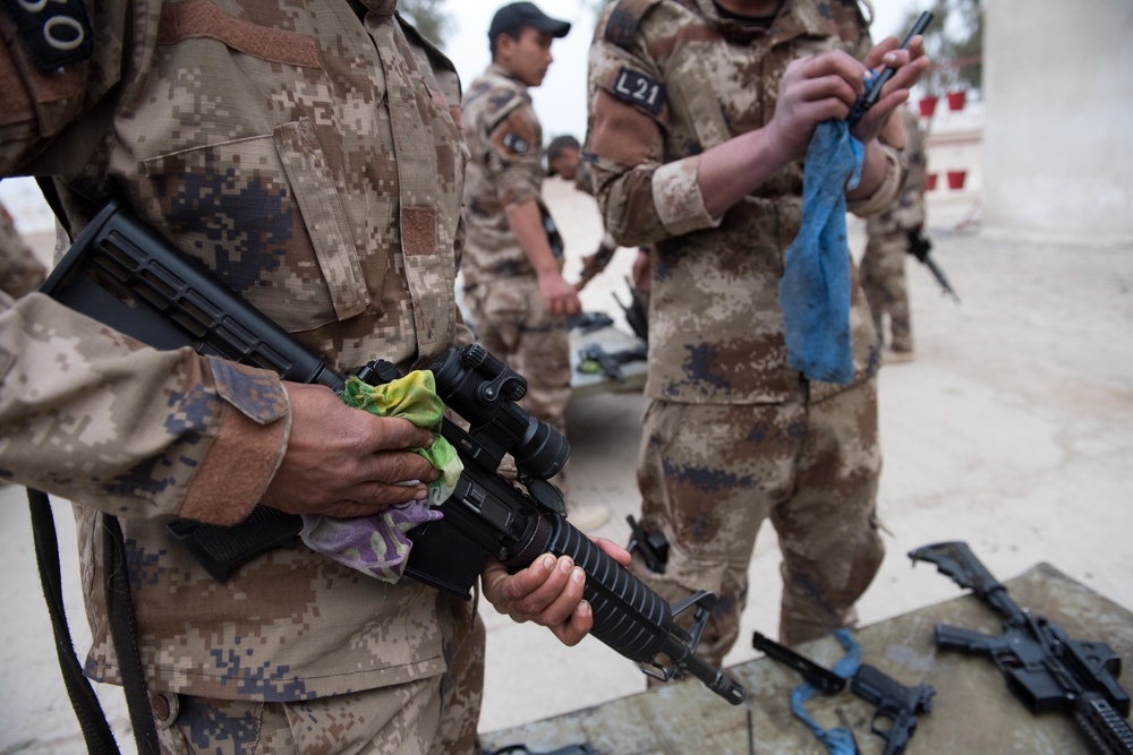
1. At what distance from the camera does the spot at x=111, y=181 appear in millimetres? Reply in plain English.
The spot at x=111, y=181 sits 893 mm from the camera.
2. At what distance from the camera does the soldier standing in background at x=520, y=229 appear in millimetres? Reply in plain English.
The soldier standing in background at x=520, y=229 sits 2652 mm from the camera.
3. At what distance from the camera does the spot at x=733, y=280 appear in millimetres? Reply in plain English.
The spot at x=733, y=280 sits 1544 mm from the camera.
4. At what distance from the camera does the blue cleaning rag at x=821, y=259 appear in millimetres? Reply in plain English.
The blue cleaning rag at x=821, y=259 sits 1434 mm from the camera.
